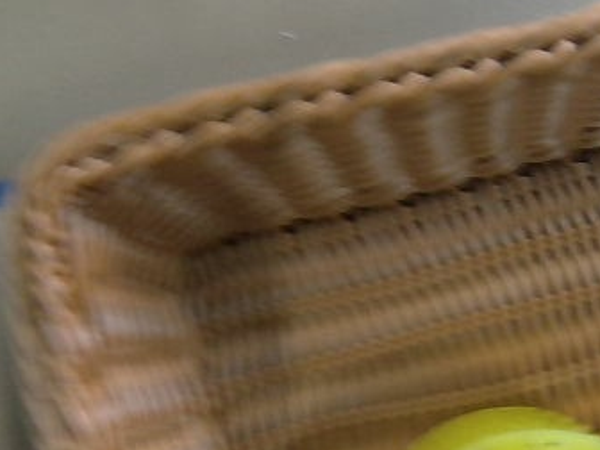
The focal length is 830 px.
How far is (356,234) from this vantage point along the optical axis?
292 mm

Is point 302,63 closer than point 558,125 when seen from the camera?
No

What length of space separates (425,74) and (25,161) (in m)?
0.155

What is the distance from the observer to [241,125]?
241 millimetres

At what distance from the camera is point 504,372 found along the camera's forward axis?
0.284m

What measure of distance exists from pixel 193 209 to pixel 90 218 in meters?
0.034

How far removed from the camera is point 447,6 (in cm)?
30.7

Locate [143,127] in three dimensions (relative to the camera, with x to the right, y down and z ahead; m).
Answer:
(-0.044, -0.028, 0.242)

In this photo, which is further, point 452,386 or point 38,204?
point 452,386

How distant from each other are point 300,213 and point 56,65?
0.353 ft

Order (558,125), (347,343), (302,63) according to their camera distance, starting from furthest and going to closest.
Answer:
(302,63) > (347,343) > (558,125)

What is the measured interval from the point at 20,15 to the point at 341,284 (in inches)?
6.08

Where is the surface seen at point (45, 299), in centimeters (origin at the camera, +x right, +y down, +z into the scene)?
(-7.0, 2.1, 24.0)

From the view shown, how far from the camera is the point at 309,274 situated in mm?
292

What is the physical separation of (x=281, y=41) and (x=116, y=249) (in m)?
0.102

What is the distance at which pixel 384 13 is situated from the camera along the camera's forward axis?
1.013 feet

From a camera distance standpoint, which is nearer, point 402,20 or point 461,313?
point 461,313

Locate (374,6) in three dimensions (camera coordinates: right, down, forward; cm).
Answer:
(2.8, -8.2, 30.9)

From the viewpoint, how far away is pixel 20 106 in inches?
12.40

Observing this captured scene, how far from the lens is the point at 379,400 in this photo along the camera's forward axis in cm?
28.6

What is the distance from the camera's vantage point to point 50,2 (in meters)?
0.318

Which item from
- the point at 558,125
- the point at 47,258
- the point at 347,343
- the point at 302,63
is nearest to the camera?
the point at 47,258

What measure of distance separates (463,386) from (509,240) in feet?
0.177
